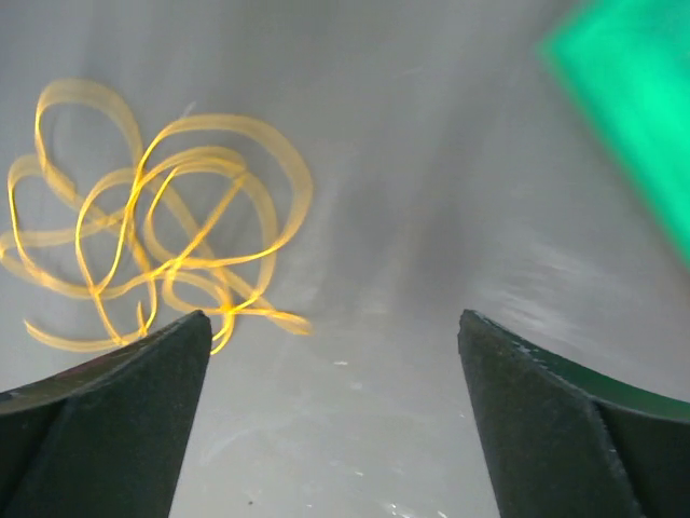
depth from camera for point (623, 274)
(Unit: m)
0.204
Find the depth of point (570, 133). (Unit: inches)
7.8
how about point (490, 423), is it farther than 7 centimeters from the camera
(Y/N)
Y.
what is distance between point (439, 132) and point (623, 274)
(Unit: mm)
114
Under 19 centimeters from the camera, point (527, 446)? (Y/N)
Y.
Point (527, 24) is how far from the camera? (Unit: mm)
192
